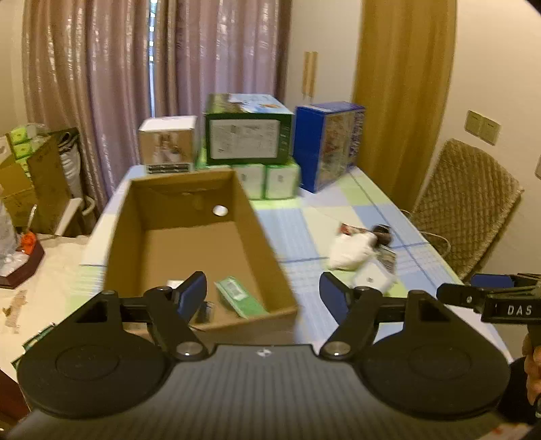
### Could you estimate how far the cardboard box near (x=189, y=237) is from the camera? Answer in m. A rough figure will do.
Approximately 0.51 meters.

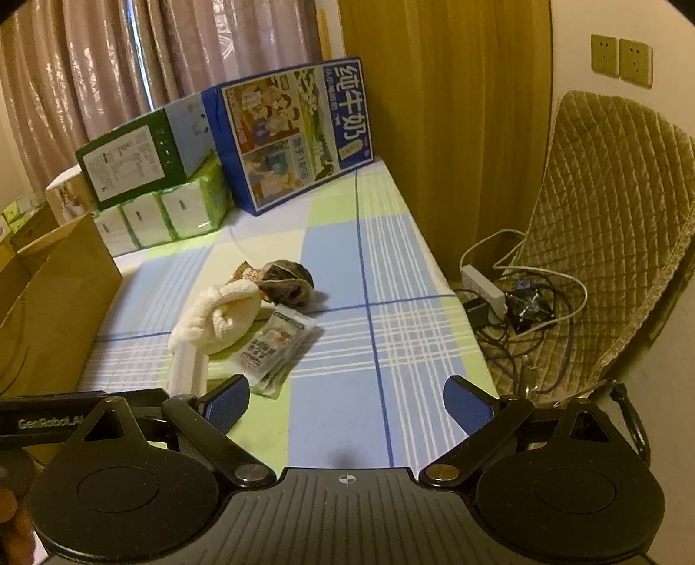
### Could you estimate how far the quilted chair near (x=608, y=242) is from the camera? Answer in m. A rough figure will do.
Approximately 0.46 meters.

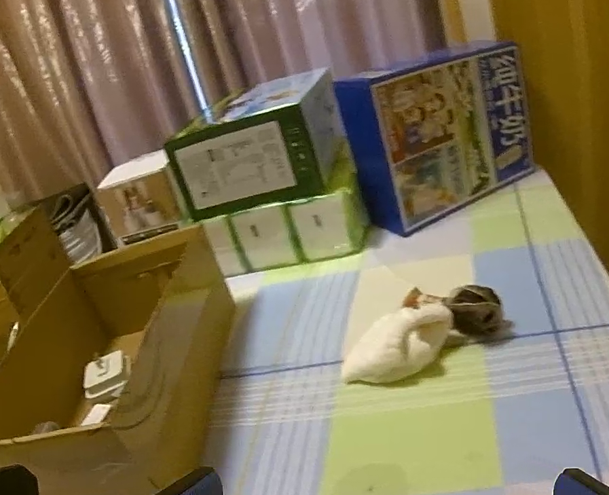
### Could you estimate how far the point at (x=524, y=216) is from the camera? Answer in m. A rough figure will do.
Approximately 0.66 meters.

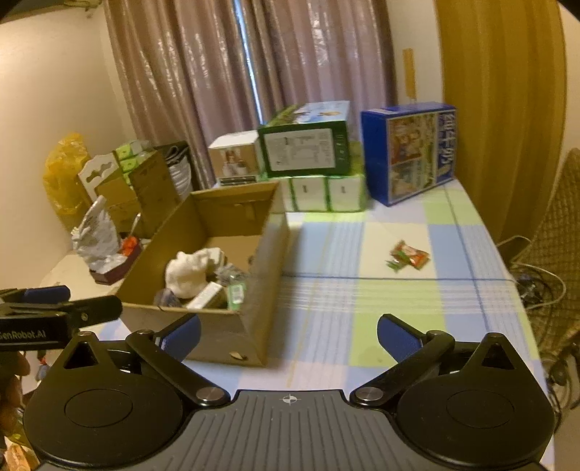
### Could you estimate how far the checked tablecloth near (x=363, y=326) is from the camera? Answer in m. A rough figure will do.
Approximately 0.39 meters.

